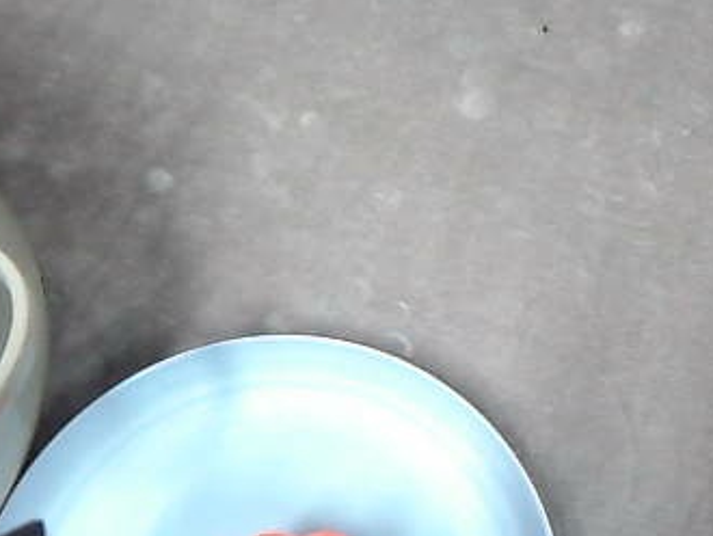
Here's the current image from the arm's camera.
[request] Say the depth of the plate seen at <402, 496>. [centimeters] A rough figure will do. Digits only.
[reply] 36
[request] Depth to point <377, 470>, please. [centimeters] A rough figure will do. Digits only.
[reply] 37
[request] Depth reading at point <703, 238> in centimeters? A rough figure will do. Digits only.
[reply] 42
